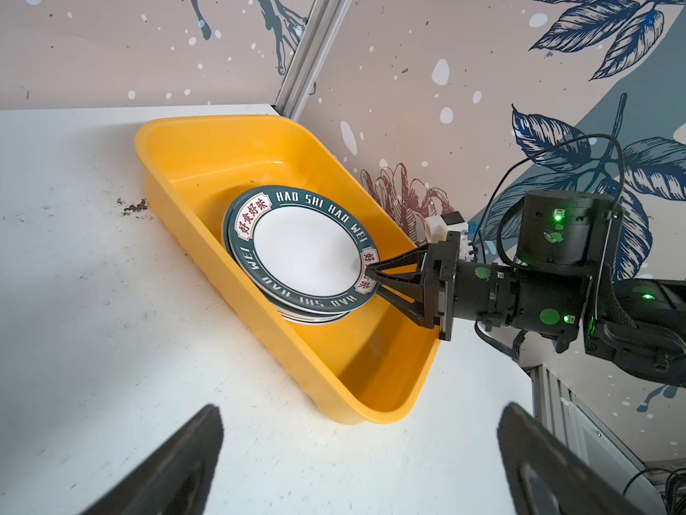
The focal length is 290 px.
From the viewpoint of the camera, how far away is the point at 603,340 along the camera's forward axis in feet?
0.692

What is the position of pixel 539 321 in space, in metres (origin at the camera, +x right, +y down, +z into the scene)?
(0.176, 0.053, 0.250)

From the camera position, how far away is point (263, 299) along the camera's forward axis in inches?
9.37

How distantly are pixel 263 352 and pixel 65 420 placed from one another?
0.447ft

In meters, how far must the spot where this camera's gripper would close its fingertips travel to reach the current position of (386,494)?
0.242

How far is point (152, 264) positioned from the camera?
284 millimetres

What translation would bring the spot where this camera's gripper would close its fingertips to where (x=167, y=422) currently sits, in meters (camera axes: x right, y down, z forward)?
(-0.133, 0.065, 0.128)

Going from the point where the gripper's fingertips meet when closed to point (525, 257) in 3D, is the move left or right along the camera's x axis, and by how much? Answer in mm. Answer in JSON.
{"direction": "right", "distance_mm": 156}

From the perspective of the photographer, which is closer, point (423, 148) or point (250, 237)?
point (250, 237)

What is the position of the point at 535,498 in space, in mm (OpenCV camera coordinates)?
(53, 61, 77)

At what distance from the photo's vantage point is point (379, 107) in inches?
20.81

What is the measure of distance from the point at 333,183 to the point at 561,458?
404 mm

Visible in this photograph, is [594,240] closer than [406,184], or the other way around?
[594,240]

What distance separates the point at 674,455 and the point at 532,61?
0.712m

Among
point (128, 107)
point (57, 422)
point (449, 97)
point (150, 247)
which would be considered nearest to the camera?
point (57, 422)

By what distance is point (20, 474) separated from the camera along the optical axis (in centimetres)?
17.5

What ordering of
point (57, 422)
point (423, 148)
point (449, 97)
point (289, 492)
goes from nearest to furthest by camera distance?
point (57, 422)
point (289, 492)
point (449, 97)
point (423, 148)

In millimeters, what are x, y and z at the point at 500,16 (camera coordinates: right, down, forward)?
(223, -317, 387)

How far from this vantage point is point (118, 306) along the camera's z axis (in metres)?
0.251

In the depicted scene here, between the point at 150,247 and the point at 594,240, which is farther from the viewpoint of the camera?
the point at 150,247

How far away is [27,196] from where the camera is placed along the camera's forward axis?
0.861 feet

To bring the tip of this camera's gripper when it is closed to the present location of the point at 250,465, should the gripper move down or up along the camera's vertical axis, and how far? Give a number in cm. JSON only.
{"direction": "down", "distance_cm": 10.2}

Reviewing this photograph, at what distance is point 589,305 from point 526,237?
0.228 feet

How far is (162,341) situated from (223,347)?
0.157 feet

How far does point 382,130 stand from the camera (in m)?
0.543

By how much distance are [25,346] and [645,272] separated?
0.705 m

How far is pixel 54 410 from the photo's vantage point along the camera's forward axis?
0.196 meters
